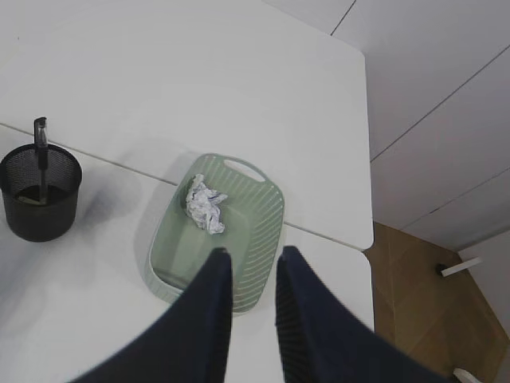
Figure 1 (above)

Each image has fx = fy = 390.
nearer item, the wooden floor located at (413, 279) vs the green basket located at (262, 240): The green basket.
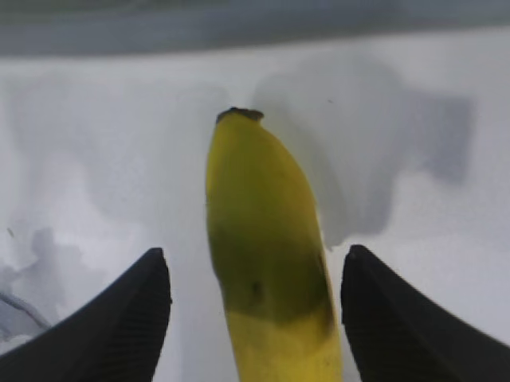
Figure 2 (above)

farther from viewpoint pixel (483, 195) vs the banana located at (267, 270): Pixel (483, 195).
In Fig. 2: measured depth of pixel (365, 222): 13.7 cm.
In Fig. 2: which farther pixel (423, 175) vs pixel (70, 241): Pixel (70, 241).
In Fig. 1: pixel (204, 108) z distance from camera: 72.7 cm.
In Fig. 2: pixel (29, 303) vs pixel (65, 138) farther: Pixel (29, 303).
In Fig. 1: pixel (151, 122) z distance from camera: 66.3 cm.
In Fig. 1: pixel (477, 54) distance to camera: 101.3 cm.
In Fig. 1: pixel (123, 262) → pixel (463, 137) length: 112.6 cm.
